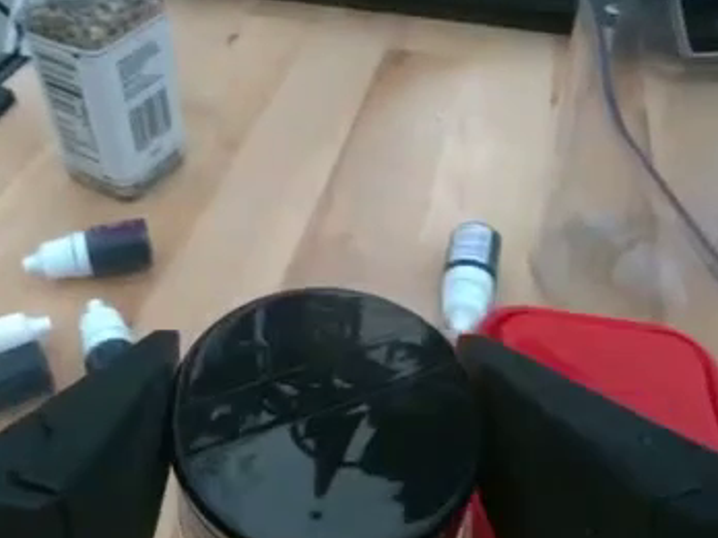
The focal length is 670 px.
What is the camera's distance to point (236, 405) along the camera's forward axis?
0.091 m

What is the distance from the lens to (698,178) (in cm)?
31.8

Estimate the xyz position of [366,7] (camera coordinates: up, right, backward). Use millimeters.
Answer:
(165, 4, -421)

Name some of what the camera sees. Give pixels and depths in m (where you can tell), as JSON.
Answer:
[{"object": "white-capped jar", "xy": [98, 54], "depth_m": 0.239}, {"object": "clear bin", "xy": [686, 178]}, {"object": "black lid", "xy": [322, 409], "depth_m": 0.092}]

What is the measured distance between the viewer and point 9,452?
0.062 metres

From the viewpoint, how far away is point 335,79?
0.364 meters

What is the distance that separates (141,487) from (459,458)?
4.1cm

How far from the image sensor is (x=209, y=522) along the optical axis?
8.2 centimetres

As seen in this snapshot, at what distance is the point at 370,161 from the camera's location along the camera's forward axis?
31.4cm

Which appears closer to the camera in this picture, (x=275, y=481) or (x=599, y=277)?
(x=275, y=481)

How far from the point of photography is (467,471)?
89 mm

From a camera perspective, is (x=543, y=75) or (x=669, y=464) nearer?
(x=669, y=464)

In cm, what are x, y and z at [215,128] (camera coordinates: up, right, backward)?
(7.0, -7.2, -32.6)

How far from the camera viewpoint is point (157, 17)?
0.256 m

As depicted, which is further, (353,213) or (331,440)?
(353,213)

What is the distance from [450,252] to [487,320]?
0.368 feet

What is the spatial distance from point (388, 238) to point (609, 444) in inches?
8.21

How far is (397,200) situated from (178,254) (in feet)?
0.320
